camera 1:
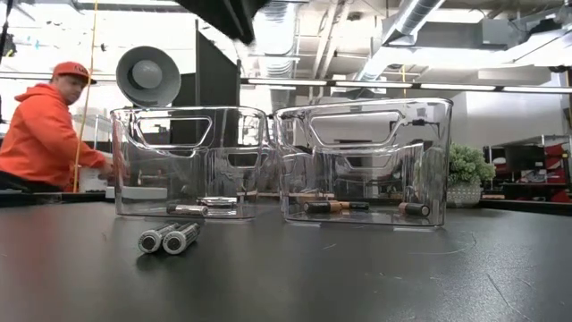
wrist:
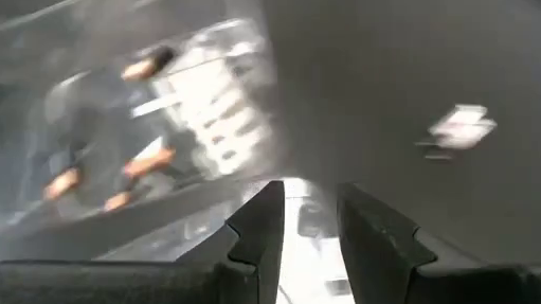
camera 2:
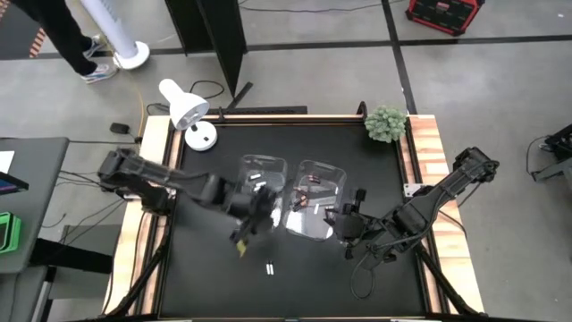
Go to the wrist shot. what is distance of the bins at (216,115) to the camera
314 mm.
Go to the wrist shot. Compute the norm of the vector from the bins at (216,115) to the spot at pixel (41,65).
206 mm.
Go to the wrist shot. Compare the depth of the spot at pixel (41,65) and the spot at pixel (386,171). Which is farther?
The spot at pixel (41,65).
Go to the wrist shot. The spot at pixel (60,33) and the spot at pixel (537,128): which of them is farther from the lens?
The spot at pixel (60,33).
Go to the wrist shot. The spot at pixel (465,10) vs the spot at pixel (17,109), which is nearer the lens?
The spot at pixel (465,10).
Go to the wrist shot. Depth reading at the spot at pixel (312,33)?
309 mm.
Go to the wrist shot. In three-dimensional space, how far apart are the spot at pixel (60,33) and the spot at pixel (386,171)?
358 mm.
